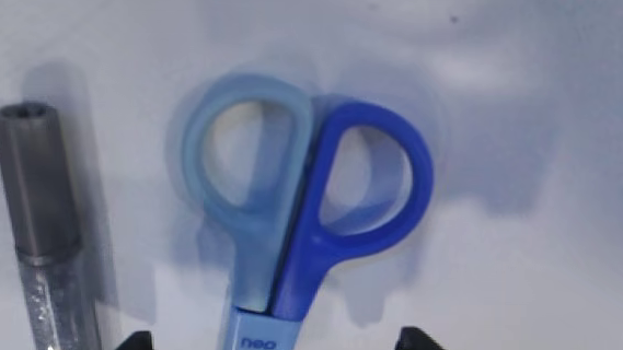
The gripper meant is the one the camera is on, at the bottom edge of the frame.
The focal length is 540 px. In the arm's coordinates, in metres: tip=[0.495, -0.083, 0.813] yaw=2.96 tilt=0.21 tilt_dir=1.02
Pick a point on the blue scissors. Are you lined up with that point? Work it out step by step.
Blue scissors: at (285, 287)
Going straight down, the gripper lands at: (273, 315)
Offset right in the picture ~ 0.003 m
Offset up in the picture ~ 0.008 m
Picture right, in the arm's axes = (cos(yaw), sin(yaw)) = (cos(2.96), sin(2.96)) = (-0.984, 0.181)
Picture up, in the arm's axes = (-sin(yaw), cos(yaw)) = (-0.181, -0.984)
Move = offset right * picture right + offset up * picture up = 0.003 * (-0.984, 0.181) + 0.008 * (-0.181, -0.984) = (-0.004, -0.007) m
Target = tip + move = (0.495, -0.083) + (-0.004, -0.007) = (0.491, -0.090) m
Distance to move = sqrt((-0.004)**2 + (-0.007)**2) = 0.008 m
Lined up (within 0.02 m)? 0.008 < 0.02, so yes
